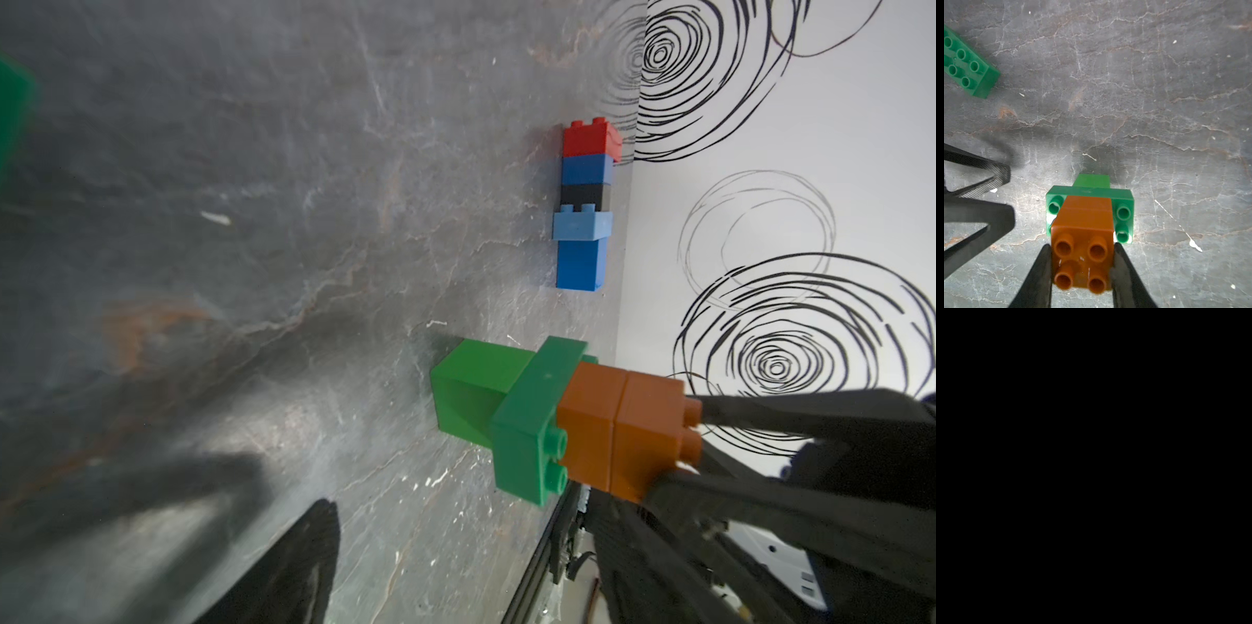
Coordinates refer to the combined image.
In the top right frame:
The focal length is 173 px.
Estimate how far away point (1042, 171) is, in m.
0.18
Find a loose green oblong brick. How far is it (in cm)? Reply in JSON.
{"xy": [960, 60], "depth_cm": 15.8}
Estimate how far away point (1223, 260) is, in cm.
17.2
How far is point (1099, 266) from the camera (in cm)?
8.3
